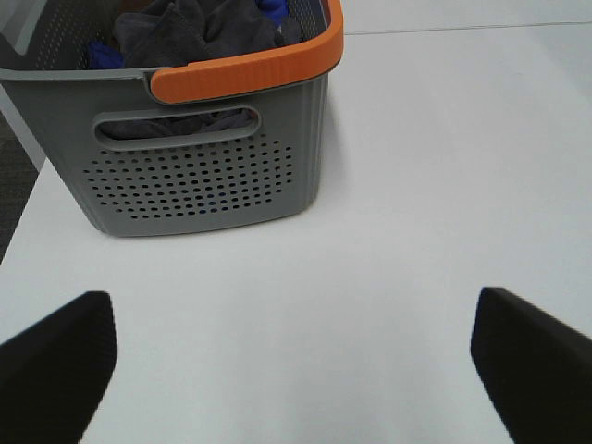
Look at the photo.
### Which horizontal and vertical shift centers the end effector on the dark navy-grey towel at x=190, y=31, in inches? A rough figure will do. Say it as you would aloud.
Four inches to the left and three inches up

